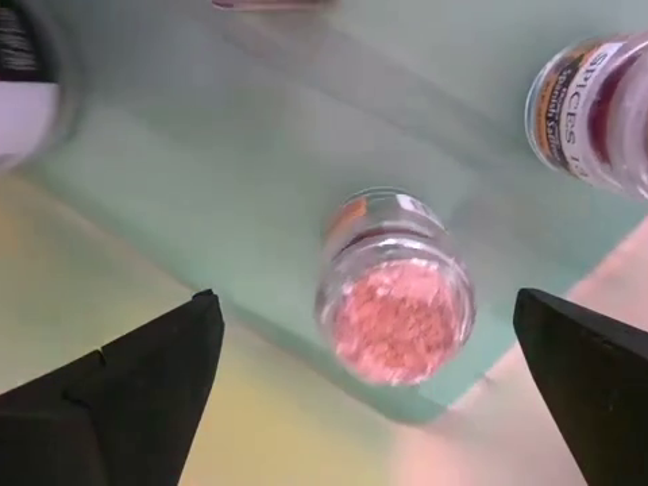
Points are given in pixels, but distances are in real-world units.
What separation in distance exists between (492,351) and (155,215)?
0.13 metres

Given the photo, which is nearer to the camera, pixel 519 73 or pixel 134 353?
pixel 134 353

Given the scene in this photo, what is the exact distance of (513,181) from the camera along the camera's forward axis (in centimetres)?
14.3

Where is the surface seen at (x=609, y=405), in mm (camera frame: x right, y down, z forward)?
(50, 29, 75)

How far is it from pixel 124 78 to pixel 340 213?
0.08 meters

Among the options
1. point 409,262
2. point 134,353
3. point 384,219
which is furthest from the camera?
point 384,219

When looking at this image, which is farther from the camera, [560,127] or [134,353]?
[560,127]

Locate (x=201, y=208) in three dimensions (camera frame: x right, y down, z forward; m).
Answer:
(-0.042, -0.012, 0.153)

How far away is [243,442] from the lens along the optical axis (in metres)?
0.19

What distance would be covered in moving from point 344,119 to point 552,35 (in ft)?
0.22

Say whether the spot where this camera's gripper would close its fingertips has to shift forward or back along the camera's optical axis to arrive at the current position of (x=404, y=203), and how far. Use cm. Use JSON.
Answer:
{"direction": "forward", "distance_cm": 2.6}

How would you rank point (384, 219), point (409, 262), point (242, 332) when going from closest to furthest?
point (409, 262)
point (384, 219)
point (242, 332)

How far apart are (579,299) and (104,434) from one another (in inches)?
6.03

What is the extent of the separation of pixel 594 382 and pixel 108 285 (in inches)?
6.13

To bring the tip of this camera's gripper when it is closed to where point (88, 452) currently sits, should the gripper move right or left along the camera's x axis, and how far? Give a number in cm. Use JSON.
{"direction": "left", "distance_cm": 4.5}

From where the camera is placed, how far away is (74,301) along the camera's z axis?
16.8cm

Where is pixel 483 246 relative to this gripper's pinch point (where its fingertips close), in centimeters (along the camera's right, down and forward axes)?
(4.1, -1.7, 4.2)

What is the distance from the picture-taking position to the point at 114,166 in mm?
150

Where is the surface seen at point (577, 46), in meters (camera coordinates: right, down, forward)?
(0.074, -0.057, 0.124)

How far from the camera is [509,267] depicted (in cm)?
15.3

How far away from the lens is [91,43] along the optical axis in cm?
13.8

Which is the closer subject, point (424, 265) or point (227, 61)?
point (424, 265)

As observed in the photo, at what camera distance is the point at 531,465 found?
6.98 inches

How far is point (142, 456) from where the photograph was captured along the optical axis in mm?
71

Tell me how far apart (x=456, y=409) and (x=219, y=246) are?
112mm

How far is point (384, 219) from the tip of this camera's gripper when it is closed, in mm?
27

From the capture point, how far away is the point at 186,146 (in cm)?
14.6
